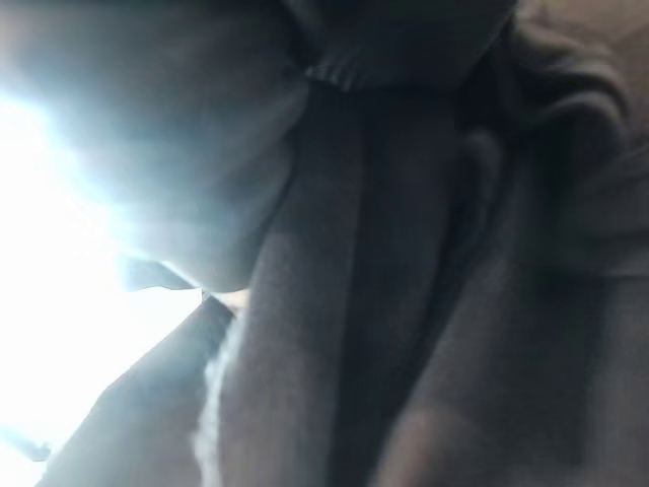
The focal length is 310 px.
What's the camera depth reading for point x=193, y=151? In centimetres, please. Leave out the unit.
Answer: 5.3
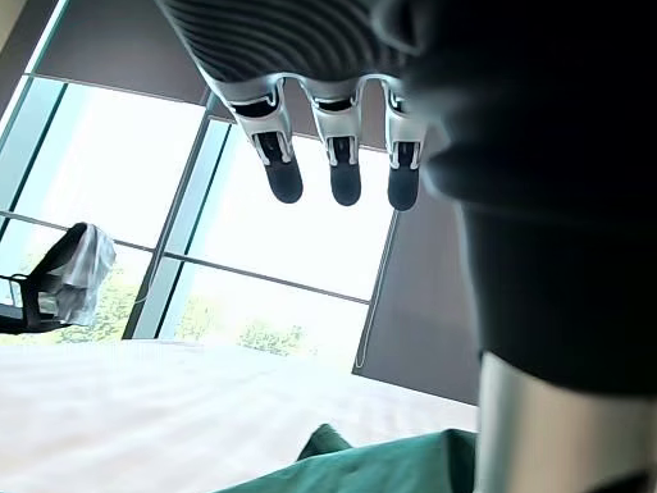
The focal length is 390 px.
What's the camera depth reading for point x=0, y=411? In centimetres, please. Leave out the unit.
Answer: 31.4
